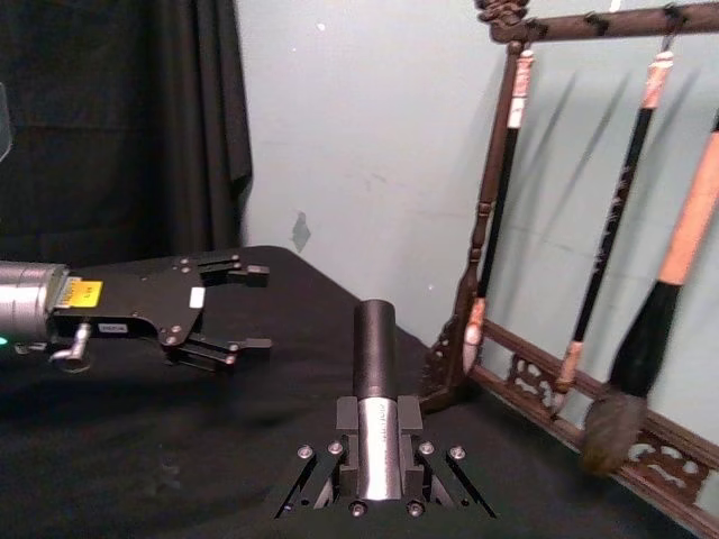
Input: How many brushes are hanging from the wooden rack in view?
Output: Three brushes are hanging from the rack.
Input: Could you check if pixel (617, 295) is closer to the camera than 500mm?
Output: yes
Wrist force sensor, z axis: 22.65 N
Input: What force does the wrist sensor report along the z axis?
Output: The wrist sensor reports 22.65 N along the z axis.
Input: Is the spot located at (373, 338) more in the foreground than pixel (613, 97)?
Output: yes
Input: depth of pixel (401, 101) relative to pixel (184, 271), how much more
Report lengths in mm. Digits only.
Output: 177
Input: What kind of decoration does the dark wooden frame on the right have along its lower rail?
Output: The lower rail has carved openwork decoration.
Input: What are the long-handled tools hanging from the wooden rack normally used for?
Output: Calligraphy or ink painting
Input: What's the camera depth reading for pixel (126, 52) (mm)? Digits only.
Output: 793
